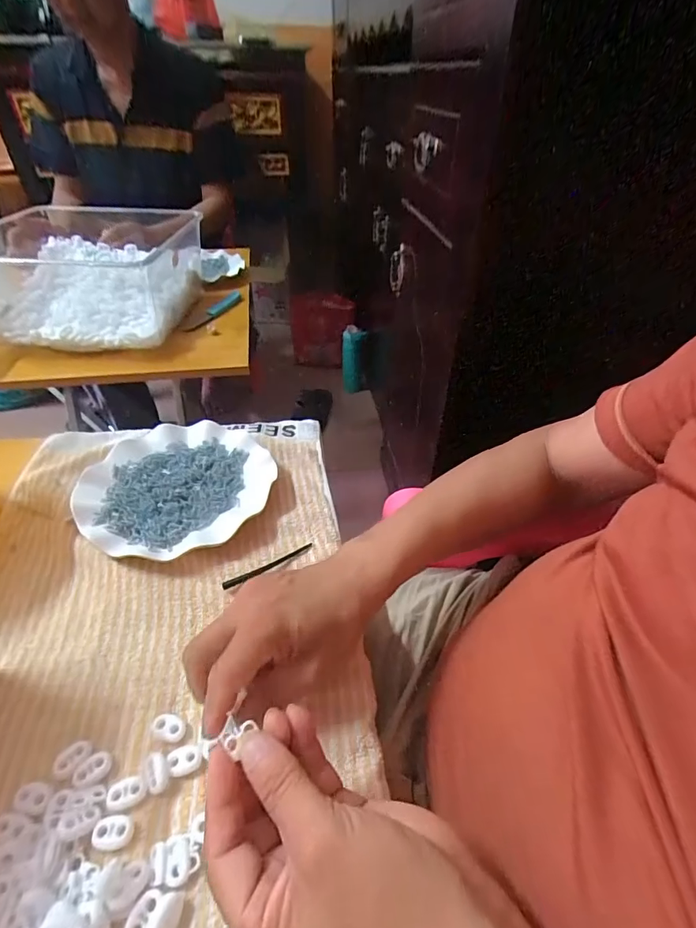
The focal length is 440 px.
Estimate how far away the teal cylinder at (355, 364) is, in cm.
141.7
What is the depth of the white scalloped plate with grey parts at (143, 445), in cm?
44.8
